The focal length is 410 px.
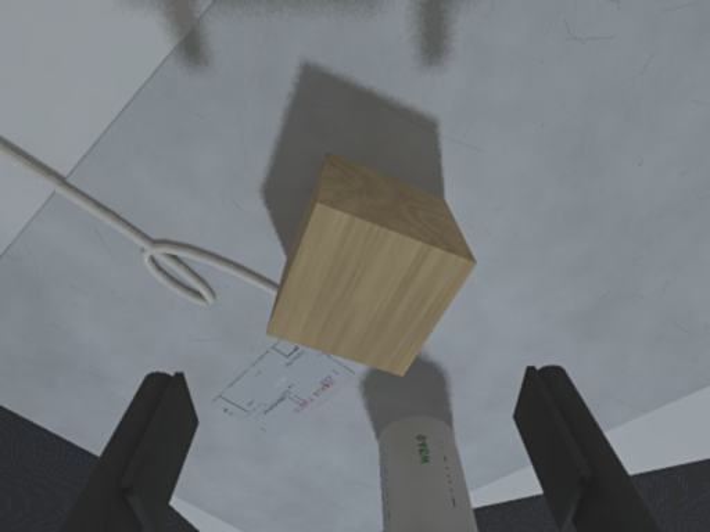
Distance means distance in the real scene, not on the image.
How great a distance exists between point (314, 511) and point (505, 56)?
35.3 centimetres

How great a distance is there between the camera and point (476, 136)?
0.187 meters

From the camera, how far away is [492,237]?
0.699ft

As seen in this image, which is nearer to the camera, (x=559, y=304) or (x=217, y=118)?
(x=217, y=118)

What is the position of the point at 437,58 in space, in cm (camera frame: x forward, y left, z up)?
(17.0, -3.4, 8.5)

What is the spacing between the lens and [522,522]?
1707 mm

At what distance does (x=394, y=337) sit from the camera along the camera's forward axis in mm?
167

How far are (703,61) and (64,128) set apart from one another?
0.906 feet

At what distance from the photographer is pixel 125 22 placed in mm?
165

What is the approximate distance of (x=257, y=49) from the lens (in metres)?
0.168

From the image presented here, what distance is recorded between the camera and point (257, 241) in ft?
0.702

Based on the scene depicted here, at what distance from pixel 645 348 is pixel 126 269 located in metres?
0.305

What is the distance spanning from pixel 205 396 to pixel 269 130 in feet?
0.596

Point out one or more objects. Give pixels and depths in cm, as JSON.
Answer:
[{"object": "block", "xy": [369, 268], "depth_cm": 15.0}]

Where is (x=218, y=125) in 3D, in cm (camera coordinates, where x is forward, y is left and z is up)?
(18.4, 6.1, 6.3)

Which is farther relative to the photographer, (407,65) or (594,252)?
(594,252)

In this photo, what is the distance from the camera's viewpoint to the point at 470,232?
211 millimetres

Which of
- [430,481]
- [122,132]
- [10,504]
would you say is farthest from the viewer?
[10,504]
